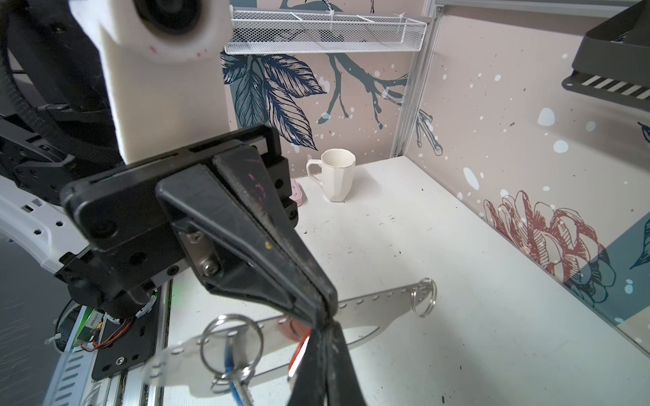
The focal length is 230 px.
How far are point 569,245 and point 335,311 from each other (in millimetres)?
631

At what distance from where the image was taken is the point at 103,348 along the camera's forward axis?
346mm

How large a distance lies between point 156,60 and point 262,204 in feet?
0.18

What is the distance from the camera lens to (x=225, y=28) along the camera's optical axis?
0.08m

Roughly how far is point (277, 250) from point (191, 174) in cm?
4.8

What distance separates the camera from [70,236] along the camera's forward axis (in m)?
0.28

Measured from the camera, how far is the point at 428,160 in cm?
76.1

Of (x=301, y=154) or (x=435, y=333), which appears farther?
(x=301, y=154)

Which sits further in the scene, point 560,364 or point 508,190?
point 508,190

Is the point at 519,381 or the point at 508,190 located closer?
the point at 519,381

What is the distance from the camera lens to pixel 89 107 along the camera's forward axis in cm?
13.3

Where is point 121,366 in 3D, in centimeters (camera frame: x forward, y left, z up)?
(33.1, 28.6, -21.5)

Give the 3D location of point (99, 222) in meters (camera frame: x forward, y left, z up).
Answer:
(0.086, 0.083, -0.007)

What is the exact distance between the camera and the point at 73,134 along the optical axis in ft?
0.48

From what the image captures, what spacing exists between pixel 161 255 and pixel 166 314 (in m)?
0.37

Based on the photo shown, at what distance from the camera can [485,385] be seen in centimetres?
33.9

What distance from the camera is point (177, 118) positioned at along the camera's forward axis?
0.10 m

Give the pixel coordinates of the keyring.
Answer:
(369, 311)
